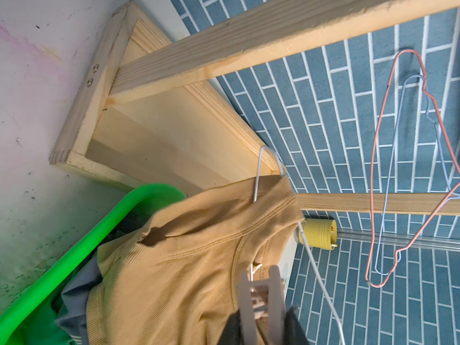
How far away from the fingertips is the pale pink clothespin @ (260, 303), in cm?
1 cm
